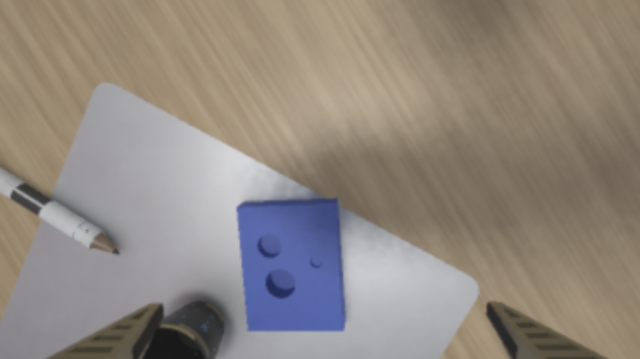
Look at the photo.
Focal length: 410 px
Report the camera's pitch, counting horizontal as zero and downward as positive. 76°
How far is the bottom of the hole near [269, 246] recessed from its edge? 0.9 cm
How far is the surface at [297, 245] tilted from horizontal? 0°
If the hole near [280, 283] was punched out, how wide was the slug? 2.1 cm
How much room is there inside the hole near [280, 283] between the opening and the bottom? 1.4 cm
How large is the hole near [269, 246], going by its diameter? 1.7 cm
